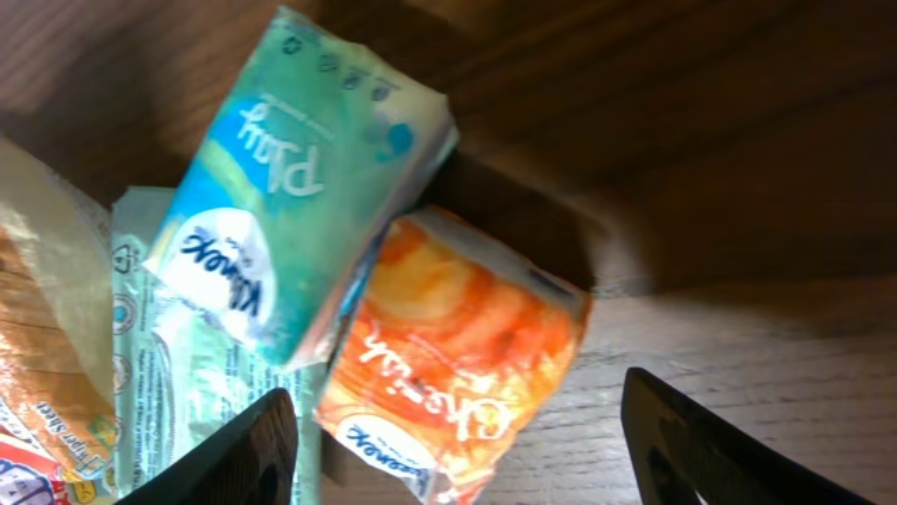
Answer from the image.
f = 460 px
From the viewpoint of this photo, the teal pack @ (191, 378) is 139 mm away.
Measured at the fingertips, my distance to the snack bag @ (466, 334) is 19 mm.
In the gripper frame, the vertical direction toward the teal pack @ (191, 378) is down.
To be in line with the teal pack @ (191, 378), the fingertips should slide 78 mm left.
